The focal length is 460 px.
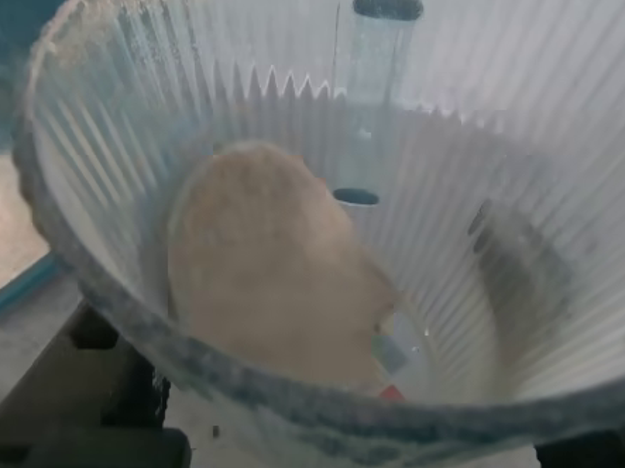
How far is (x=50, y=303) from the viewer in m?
0.252

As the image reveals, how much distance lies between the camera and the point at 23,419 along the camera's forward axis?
65mm

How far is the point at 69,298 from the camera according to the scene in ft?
0.839

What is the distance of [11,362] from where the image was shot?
23.4 cm

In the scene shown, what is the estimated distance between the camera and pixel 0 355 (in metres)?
0.234

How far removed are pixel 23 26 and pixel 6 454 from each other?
294 mm

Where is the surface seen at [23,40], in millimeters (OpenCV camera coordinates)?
(-179, -120, 276)

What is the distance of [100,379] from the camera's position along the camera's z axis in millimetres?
73

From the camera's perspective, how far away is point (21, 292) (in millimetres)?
179

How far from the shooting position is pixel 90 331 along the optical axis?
81mm

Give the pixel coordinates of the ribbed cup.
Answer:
(416, 214)

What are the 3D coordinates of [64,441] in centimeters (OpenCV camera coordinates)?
(-3.4, 2.9, 6.2)
